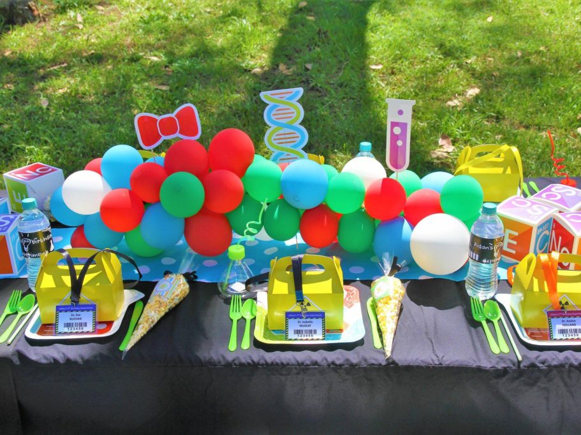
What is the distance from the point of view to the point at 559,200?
2.52 m

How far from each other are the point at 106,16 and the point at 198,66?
1551 mm

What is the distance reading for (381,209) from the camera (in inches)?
90.8

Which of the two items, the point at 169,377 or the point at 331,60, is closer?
the point at 169,377

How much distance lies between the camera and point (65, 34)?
5819 mm

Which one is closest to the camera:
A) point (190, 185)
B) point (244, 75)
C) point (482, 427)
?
point (482, 427)

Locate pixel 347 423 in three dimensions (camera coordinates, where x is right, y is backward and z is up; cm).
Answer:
(20, -198, -72)

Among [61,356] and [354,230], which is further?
[354,230]

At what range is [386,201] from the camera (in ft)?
7.50

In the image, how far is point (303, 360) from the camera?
75.8 inches

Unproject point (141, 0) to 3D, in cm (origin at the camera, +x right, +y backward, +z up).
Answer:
(-165, -629, 240)

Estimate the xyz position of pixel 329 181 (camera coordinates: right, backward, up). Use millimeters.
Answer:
(162, -2366, 152)

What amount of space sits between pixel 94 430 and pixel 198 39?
441cm

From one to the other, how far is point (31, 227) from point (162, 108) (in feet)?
8.88

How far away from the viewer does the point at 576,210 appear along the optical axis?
2.46 meters

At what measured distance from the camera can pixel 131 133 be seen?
4544mm

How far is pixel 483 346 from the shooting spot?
76.6 inches

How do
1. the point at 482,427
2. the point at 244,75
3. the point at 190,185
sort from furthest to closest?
the point at 244,75 → the point at 190,185 → the point at 482,427

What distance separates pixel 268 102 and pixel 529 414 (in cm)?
165

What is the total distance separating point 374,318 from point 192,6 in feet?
16.6

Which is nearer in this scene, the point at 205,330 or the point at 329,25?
the point at 205,330

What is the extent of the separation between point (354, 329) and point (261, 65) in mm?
3748

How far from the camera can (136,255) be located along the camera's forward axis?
260 cm
